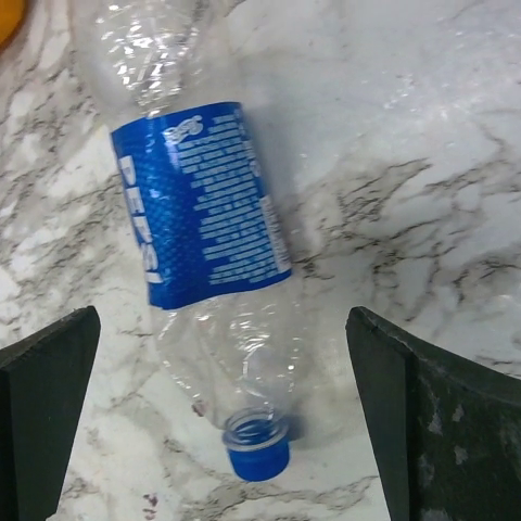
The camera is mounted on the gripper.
Query: If I put my fingers on the right side of the bottle at pixel x=155, y=62, from the camera's view, are they between the bottle at pixel x=155, y=62 and the cap at pixel x=254, y=439?
Result: yes
Query: Suppose something hits the bottle at pixel x=155, y=62 on the side next to the cap at pixel x=254, y=439. Does the bottle at pixel x=155, y=62 move right or left in the image?
Result: left
